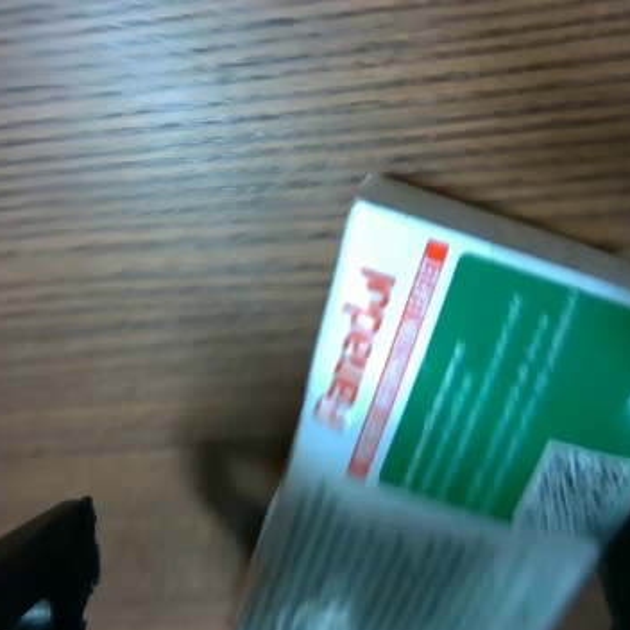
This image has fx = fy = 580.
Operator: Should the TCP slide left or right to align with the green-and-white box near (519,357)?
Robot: Right, no doubt.
